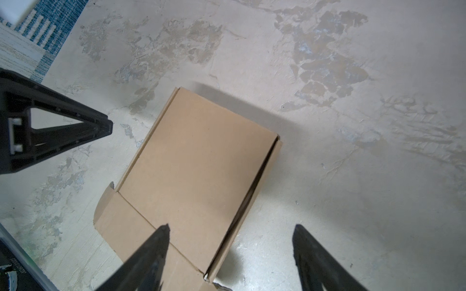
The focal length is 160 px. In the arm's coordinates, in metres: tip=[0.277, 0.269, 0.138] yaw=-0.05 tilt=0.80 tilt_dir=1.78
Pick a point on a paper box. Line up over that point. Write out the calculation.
Paper box: pixel (196, 164)
Going straight down, the gripper lands at: (253, 214)
Offset right in the picture ≈ -0.057 m
Offset up in the picture ≈ 0.055 m
Picture right, in the arm's axes = (cos(yaw), sin(yaw)) = (cos(-0.05), sin(-0.05)) = (0.999, -0.050)
Picture up, in the arm's axes = (-sin(yaw), cos(yaw)) = (0.050, 0.999)
Move = offset right × picture right + offset up × picture up = -0.057 × (0.999, -0.050) + 0.055 × (0.050, 0.999) = (-0.054, 0.058) m
New position = tip + move = (0.277, 0.269) + (-0.054, 0.058) = (0.223, 0.327) m
Length of the move = √((-0.054)² + 0.058²) = 0.079 m
Already lined up (within 0.02 m)? 0.079 ≥ 0.02, so no
